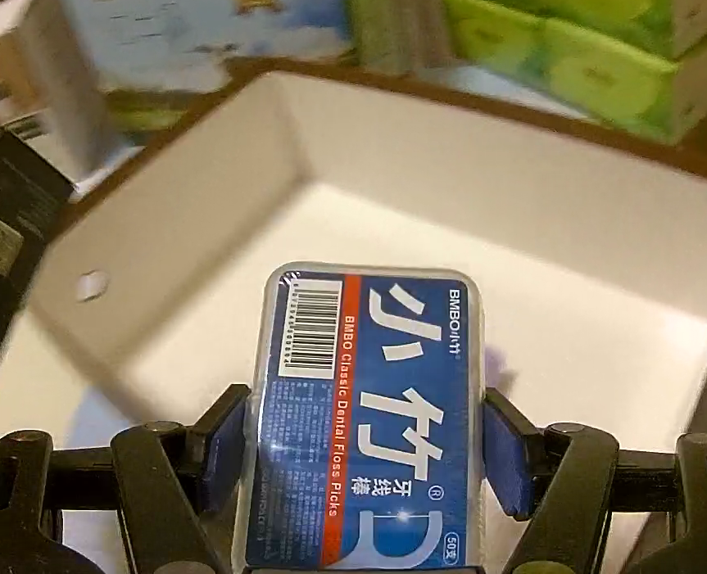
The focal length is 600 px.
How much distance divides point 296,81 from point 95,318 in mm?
215

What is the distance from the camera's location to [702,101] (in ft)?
1.41

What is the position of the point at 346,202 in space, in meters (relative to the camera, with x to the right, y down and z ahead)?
(-0.005, -0.065, 0.471)

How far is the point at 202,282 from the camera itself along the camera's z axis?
0.44 metres

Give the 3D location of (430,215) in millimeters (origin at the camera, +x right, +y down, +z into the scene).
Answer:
(55, -50, 432)

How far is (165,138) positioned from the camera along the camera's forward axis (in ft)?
1.25

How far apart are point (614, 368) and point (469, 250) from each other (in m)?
0.13

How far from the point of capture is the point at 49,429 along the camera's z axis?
381mm

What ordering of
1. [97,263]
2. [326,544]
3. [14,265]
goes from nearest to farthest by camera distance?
1. [326,544]
2. [14,265]
3. [97,263]

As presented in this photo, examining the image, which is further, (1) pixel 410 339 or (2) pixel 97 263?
(2) pixel 97 263

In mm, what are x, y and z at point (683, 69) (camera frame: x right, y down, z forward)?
(244, -158, 385)

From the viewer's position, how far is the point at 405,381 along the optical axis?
0.13 metres

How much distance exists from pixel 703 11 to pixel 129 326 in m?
0.48

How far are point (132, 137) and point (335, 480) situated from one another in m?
0.56

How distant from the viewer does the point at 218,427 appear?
0.11 m

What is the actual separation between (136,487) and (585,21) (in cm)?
46.6

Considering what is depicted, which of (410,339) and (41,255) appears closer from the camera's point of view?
(410,339)

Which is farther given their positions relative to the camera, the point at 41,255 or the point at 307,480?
the point at 41,255

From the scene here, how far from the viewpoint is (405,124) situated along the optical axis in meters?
0.38

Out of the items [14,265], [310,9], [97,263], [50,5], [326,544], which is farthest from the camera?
[50,5]

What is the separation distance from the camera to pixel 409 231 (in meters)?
0.44

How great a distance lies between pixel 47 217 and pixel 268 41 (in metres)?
0.32

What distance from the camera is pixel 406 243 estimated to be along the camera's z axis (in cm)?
43.1
